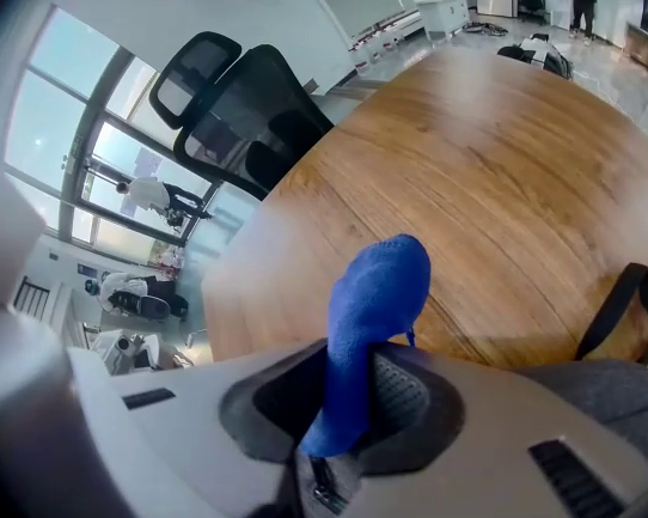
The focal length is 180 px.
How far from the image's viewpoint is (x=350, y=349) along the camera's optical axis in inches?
3.62

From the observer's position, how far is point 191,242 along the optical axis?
339.1cm

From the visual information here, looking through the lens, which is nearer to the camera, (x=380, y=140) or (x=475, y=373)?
(x=475, y=373)

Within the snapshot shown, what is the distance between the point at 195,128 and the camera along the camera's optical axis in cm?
48.7

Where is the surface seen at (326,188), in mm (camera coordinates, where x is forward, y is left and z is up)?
(311, -4, 126)

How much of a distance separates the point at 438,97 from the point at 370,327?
40.2cm

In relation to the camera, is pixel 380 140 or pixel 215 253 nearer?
pixel 380 140

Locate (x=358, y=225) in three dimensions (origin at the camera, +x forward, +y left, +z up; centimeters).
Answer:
(25.4, -4.9, 4.8)

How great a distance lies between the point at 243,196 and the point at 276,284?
2690mm

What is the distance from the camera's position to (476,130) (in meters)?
0.175

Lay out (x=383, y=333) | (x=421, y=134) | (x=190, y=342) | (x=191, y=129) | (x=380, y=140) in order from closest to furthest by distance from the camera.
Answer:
(x=383, y=333) < (x=421, y=134) < (x=380, y=140) < (x=191, y=129) < (x=190, y=342)

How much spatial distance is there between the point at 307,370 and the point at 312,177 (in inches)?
13.38

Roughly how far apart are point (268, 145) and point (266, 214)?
403mm

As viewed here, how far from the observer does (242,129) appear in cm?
55.2

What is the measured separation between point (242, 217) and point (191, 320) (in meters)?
1.869

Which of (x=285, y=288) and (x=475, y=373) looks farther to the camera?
(x=285, y=288)

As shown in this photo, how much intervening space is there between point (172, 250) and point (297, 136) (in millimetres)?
4101

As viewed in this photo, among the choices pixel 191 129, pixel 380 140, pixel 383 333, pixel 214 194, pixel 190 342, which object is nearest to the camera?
pixel 383 333

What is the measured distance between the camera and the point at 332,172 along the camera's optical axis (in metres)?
0.314

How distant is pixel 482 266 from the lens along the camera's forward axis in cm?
15.1

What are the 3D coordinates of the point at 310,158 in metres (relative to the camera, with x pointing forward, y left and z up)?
(0.368, 0.033, 0.221)

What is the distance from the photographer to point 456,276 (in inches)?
6.50

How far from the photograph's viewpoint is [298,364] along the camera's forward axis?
2.99 inches
